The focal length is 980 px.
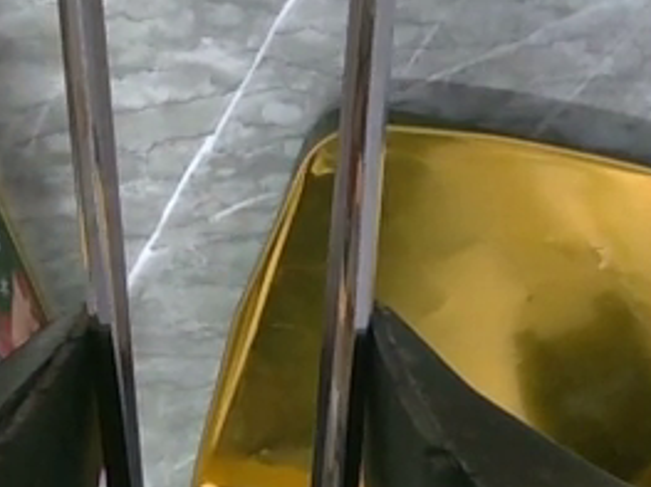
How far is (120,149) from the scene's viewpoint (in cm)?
25.4

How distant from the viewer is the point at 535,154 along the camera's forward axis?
0.260 metres

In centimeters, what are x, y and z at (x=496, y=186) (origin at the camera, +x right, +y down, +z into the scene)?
(4.6, -1.6, 26.8)

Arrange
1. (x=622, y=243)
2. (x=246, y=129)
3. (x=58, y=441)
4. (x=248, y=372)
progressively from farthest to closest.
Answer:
(x=248, y=372), (x=622, y=243), (x=246, y=129), (x=58, y=441)

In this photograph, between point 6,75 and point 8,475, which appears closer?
point 8,475

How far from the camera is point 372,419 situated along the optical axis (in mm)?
124

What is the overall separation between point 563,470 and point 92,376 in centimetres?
6.6

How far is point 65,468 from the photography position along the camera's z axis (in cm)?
11.3

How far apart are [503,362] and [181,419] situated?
107 mm

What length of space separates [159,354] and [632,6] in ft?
0.559

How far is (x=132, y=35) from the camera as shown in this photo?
9.14 inches

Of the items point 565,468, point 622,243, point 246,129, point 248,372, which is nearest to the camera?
point 565,468

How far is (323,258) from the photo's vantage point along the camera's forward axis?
28.0 centimetres

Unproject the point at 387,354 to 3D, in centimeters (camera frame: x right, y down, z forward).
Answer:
(0.7, 1.4, 12.1)

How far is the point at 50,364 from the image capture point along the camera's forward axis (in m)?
0.116

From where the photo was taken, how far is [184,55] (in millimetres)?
237

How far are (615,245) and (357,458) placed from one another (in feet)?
0.567

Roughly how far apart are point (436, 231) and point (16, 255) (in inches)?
4.66

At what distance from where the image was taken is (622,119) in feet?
0.846

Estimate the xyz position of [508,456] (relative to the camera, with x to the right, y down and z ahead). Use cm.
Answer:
(1.7, 1.9, 9.0)

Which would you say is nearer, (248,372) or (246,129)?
(246,129)

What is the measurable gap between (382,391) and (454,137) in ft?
0.492

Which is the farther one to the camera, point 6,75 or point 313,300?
point 313,300
